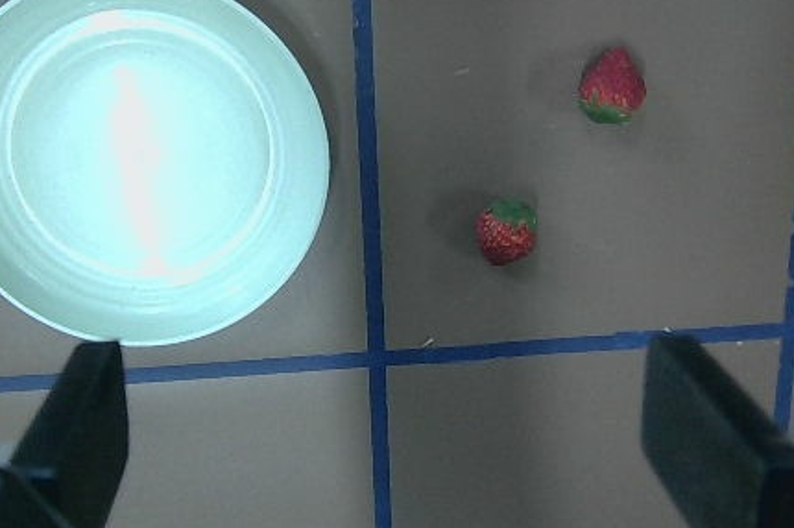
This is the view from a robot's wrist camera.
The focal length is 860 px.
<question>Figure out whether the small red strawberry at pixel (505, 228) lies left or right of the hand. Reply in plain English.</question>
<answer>With respect to the fingers, the small red strawberry at pixel (505, 228) is located on the right.</answer>
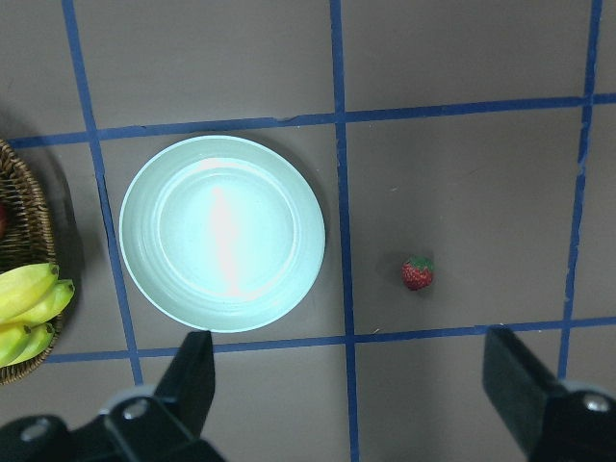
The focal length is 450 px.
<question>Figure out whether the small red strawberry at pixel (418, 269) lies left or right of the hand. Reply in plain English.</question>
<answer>With respect to the fingers, the small red strawberry at pixel (418, 269) is located on the right.</answer>
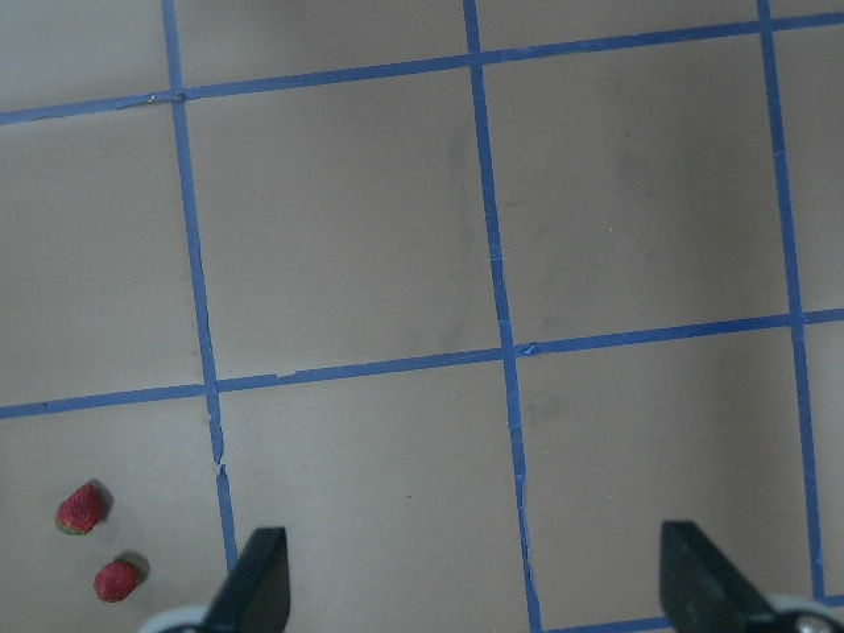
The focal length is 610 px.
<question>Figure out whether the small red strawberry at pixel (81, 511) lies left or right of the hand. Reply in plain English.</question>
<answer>With respect to the fingers, the small red strawberry at pixel (81, 511) is located on the left.</answer>
